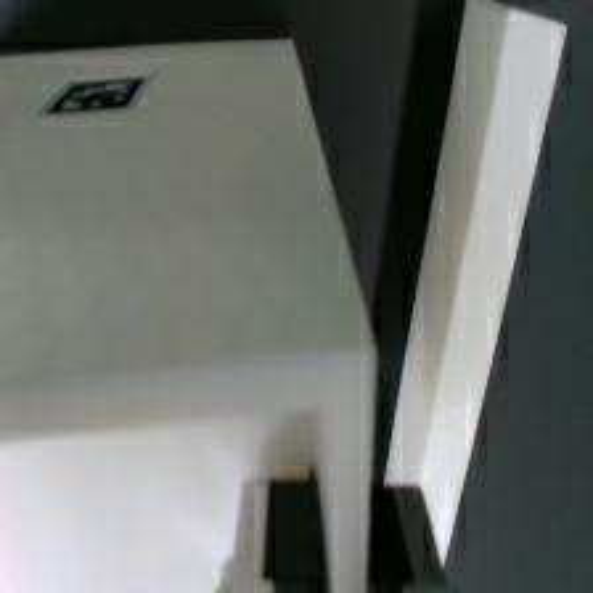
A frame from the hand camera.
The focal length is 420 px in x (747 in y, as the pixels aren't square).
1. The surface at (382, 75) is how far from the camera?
0.163 m
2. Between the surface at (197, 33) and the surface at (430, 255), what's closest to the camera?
the surface at (197, 33)
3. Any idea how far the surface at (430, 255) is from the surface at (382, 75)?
0.047 m
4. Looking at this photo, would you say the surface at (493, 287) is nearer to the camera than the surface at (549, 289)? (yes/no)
yes
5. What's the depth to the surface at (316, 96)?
0.162 m
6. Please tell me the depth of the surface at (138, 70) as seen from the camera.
0.130 m
